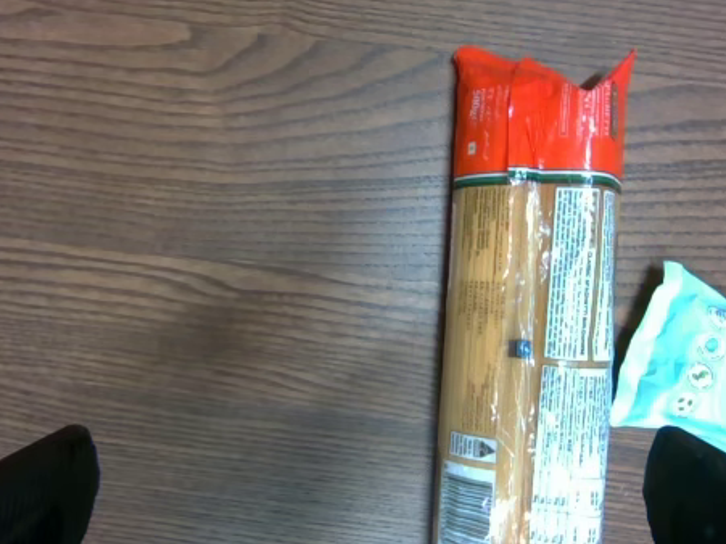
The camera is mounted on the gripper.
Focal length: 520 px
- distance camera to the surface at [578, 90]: 0.239 m.
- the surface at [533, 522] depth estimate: 0.227 m.
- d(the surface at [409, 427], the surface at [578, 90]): 0.184 m.
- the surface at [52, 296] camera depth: 0.275 m.
